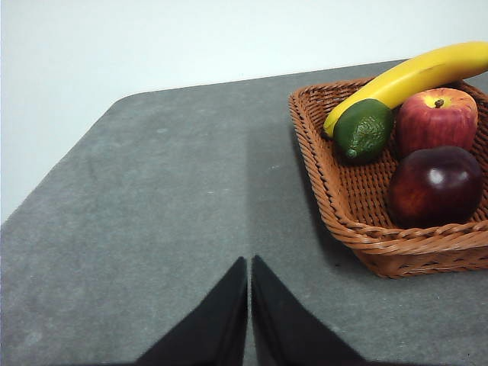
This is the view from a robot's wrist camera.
1. If the arm adds an item to the left end of the row formed by the green fruit located at column 363, row 129 and the red-and-yellow apple located at column 438, row 117, which one does it go next to, the red-and-yellow apple located at column 438, row 117 or the green fruit located at column 363, row 129? Format: JSON
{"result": "the green fruit"}
2. Which side should I shove the wicker basket located at column 349, row 192 from, left or right, so it slides out of the frame across the closer side edge? Format: JSON
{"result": "left"}
3. A hand sweeping in sideways from the right side of the frame would come level with which one first, the red-and-yellow apple located at column 438, row 117 or the green fruit located at column 363, row 129? Format: JSON
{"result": "the red-and-yellow apple"}
4. Which side of the image centre is crowded by the banana located at column 458, row 61, left or right? Format: JSON
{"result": "right"}
